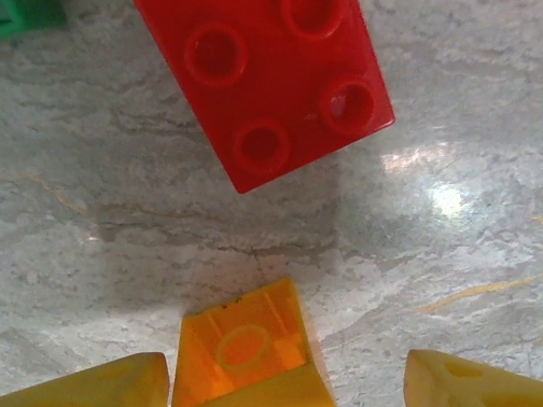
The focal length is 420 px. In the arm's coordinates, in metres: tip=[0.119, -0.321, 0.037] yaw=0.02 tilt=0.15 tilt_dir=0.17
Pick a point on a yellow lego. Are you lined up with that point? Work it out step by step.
Yellow lego: pixel (250, 393)
Where the gripper would land: (284, 374)
Gap right in the image ≈ -0.009 m
Gap up in the image ≈ 0.002 m
Image right, in the arm's axes = (cos(yaw), sin(yaw)) = (cos(0.02), sin(0.02)) = (1.000, 0.020)
Image up, in the arm's axes = (-sin(yaw), cos(yaw)) = (-0.020, 1.000)
Move = gap right · image right + gap up · image up = -0.009 · (1.000, 0.020) + 0.002 · (-0.020, 1.000) = (-0.009, 0.002) m
Target = tip + move = (0.119, -0.321) + (-0.009, 0.002) = (0.110, -0.319) m
Distance to move = √((-0.009)² + 0.002²) = 0.009 m
Lined up (within 0.02 m)? 0.009 < 0.02, so yes
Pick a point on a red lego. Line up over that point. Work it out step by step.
Red lego: pixel (263, 38)
Where the gripper would land: (284, 374)
Gap right in the image ≈ -0.004 m
Gap up in the image ≈ 0.068 m
Image right, in the arm's axes = (cos(yaw), sin(yaw)) = (cos(0.02), sin(0.02)) = (1.000, 0.020)
Image up, in the arm's axes = (-sin(yaw), cos(yaw)) = (-0.020, 1.000)
Move = gap right · image right + gap up · image up = -0.004 · (1.000, 0.020) + 0.068 · (-0.020, 1.000) = (-0.005, 0.068) m
Target = tip + move = (0.119, -0.321) + (-0.005, 0.068) = (0.114, -0.253) m
Distance to move = √((-0.005)² + 0.068²) = 0.068 m
Lined up before moving (within 0.02 m)? 0.068 ≥ 0.02, so no
